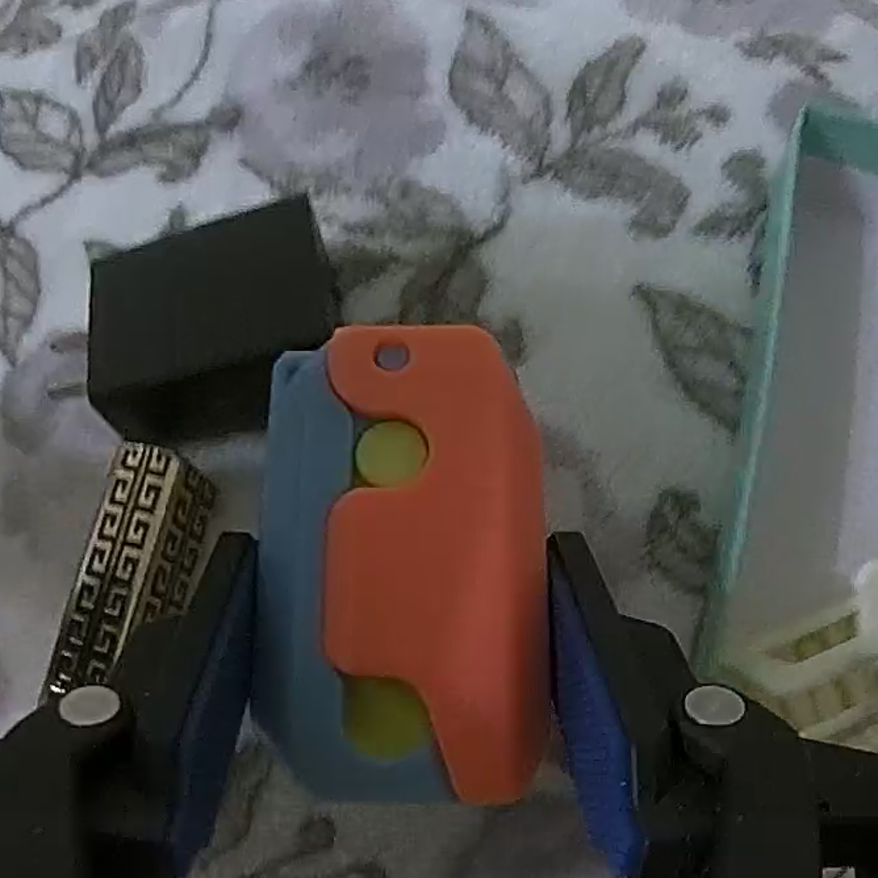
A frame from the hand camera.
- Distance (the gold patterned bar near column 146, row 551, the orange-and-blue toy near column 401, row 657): 6.3 centimetres.
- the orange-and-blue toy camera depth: 9.8 centimetres.
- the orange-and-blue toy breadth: 3.9 centimetres.
